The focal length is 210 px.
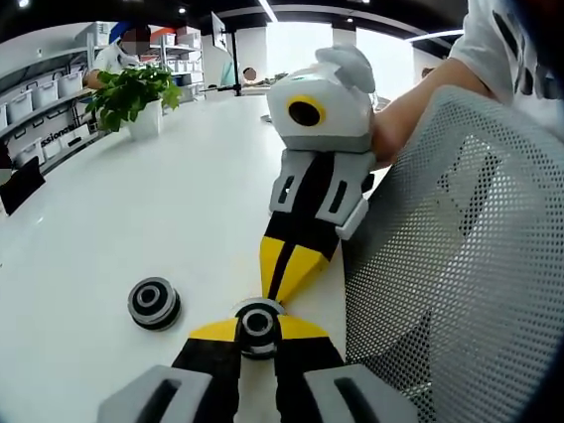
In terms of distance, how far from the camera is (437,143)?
0.438 ft

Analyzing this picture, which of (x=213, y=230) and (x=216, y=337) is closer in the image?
(x=216, y=337)

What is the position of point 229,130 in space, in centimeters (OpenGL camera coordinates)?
(-14.6, 23.4, -56.0)

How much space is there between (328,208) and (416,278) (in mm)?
91

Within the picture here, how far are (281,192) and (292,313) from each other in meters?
0.097

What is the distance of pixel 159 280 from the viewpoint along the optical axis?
139 millimetres

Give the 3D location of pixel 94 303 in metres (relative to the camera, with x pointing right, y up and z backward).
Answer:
(-0.177, -0.086, -0.126)

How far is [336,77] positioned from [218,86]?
77.22 inches

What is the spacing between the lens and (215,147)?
444 mm

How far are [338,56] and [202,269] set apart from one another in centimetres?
20.6

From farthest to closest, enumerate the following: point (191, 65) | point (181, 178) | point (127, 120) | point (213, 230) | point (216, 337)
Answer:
point (191, 65) > point (127, 120) > point (181, 178) > point (213, 230) > point (216, 337)

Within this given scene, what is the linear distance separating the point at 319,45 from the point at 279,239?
540.6 centimetres

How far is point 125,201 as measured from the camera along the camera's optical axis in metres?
0.269

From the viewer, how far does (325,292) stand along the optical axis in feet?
0.525

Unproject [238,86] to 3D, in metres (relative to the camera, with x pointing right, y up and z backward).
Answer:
(-0.379, 1.169, -1.692)

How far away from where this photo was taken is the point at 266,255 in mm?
153

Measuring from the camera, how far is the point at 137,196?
281 millimetres

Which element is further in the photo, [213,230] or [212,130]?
[212,130]

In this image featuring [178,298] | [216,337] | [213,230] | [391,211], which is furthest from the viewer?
[213,230]

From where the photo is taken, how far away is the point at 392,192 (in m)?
0.175

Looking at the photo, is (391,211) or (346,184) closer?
(346,184)

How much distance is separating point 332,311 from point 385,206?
0.350ft

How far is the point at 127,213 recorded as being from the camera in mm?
242
